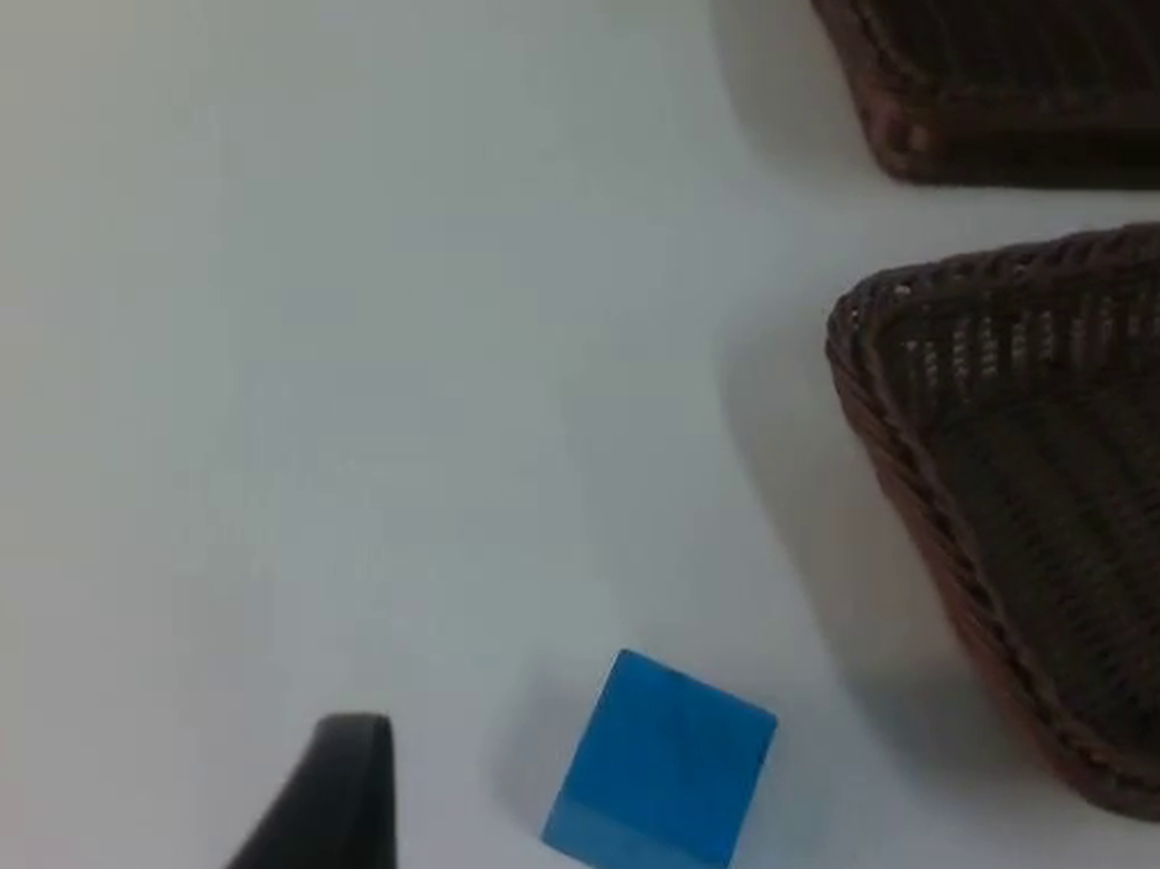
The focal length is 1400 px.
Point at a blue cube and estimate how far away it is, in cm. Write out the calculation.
Position in the image: (657, 776)
Edge pixels: (576, 745), (744, 819)
Size in pixels = sqrt((744 - 576)^2 + (819 - 745)^2) = 184 px
Physical size ≈ 4.9 cm
Depth = focal length * physical size / size in pixels = 1400 * 4.9 / 184 = 37.3 cm
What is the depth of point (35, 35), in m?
0.598
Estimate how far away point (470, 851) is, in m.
0.424
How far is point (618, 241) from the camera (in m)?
0.559
